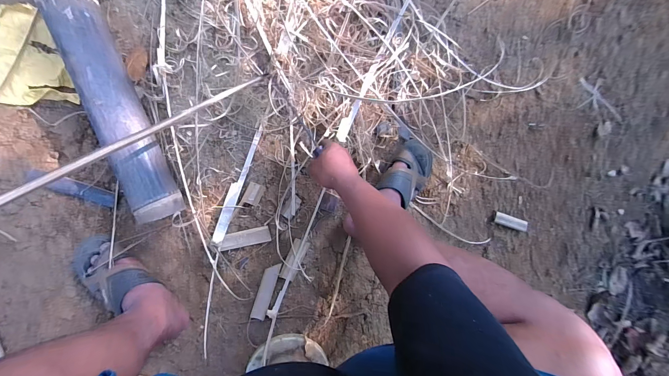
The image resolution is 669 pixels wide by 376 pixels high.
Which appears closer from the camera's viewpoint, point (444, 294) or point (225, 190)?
point (444, 294)

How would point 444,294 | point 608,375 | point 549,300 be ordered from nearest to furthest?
point 444,294 → point 608,375 → point 549,300

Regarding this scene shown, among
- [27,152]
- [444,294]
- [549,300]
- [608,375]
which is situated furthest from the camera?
[27,152]

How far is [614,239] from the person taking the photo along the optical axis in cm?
94.8

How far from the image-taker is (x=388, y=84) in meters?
0.66

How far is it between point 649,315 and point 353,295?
44.53 inches

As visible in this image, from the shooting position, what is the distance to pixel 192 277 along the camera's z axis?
0.67m

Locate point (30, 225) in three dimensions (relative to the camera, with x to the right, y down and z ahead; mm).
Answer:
(-633, 79, 598)

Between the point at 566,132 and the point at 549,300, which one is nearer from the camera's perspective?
the point at 549,300

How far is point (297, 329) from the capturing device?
701 millimetres

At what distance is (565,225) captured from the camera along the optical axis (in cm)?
85.1

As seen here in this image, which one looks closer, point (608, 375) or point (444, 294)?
point (444, 294)

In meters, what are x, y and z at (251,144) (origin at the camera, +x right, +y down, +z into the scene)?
(-0.188, -0.100, 0.655)

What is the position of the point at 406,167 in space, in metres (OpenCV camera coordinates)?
(0.166, -0.047, 0.663)

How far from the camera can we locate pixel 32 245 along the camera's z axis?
1.977 ft

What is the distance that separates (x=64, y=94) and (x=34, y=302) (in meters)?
0.45

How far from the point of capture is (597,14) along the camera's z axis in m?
0.76

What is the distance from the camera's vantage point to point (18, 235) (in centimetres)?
59.4

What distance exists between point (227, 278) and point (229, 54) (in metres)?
0.50

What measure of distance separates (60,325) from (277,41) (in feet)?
2.59

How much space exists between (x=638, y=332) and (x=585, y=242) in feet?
1.51

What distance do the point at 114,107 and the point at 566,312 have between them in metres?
0.79

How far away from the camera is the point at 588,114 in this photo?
2.657 ft
